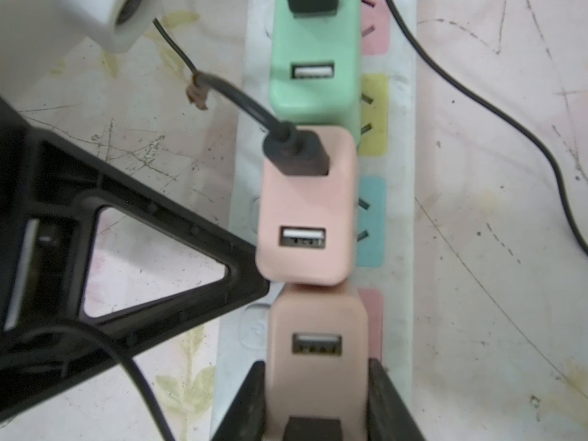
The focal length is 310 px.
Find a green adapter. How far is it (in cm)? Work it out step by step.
Pixel: (314, 54)
Endpoints: (271, 60), (360, 60)
Span in pixels = 360 - 271 = 89 px
Actual span ≈ 2.6 cm
Depth = focal length × actual span / span in pixels = 310 × 2.6 / 89 = 9.1 cm
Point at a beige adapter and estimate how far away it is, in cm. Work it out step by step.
Pixel: (318, 321)
Endpoints: (265, 375), (367, 380)
Span in pixels = √((367 - 265)² + (380 - 375)²) = 102 px
Actual span ≈ 2.6 cm
Depth = focal length × actual span / span in pixels = 310 × 2.6 / 102 = 7.9 cm
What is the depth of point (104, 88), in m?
0.185
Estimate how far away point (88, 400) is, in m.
0.161
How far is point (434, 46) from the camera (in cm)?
16.0
